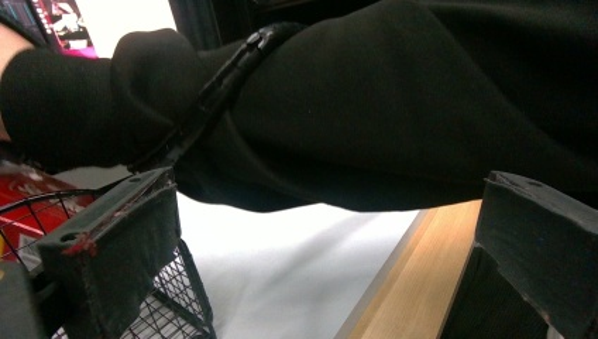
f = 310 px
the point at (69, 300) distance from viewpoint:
5.5cm
